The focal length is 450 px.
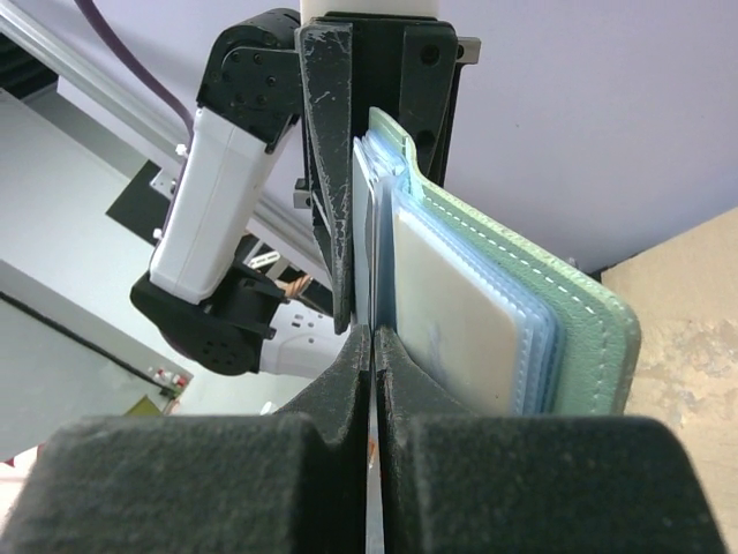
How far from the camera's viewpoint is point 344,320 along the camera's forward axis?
0.601 ft

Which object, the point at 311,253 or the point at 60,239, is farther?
the point at 60,239

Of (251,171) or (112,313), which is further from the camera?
(112,313)

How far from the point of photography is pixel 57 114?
2886 millimetres

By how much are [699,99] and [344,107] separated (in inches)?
18.79

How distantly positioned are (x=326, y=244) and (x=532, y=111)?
1.372ft

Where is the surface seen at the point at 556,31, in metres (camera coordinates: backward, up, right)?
(-0.472, 0.265, 0.189)

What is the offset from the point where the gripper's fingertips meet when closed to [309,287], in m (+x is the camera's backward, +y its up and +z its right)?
(-1.178, 0.002, -0.195)

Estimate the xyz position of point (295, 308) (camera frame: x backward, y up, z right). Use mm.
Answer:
(-455, -26, -81)

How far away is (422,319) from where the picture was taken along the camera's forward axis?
11.6cm

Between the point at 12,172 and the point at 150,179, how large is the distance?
2.154 meters

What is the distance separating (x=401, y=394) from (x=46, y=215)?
319.1cm

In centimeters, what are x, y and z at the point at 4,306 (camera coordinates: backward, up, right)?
(-250.5, -13.0, -208.9)

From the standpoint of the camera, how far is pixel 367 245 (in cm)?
13.2

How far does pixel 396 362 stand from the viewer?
10.5cm

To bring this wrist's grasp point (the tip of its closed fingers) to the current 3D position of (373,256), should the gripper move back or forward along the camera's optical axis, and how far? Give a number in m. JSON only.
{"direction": "back", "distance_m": 0.022}

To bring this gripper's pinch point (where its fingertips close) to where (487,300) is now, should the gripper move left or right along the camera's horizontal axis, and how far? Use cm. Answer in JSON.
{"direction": "right", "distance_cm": 2.3}

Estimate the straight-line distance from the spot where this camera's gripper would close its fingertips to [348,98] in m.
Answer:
0.098

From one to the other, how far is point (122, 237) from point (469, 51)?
3005 millimetres

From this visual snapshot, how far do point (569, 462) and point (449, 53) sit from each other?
179mm

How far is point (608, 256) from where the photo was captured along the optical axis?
2.117 feet

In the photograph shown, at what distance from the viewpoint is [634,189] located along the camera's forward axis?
0.566m

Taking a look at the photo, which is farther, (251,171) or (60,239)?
(60,239)

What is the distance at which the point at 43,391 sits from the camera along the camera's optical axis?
2.435m

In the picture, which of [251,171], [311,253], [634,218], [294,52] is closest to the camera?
[294,52]

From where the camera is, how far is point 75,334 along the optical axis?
2.604 m

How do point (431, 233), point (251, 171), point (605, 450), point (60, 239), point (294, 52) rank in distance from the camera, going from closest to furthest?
1. point (605, 450)
2. point (431, 233)
3. point (294, 52)
4. point (251, 171)
5. point (60, 239)
